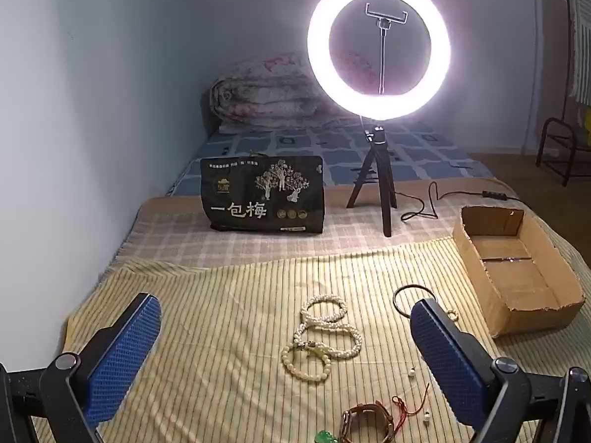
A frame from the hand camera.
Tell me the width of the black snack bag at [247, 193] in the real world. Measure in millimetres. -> About 143 millimetres
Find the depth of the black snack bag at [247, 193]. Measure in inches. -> About 23 inches
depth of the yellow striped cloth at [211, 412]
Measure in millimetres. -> About 287 millimetres
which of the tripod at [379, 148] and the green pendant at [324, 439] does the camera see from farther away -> The tripod
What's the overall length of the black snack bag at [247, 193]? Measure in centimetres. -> About 24 centimetres
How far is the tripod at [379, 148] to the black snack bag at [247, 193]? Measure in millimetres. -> About 264 millimetres
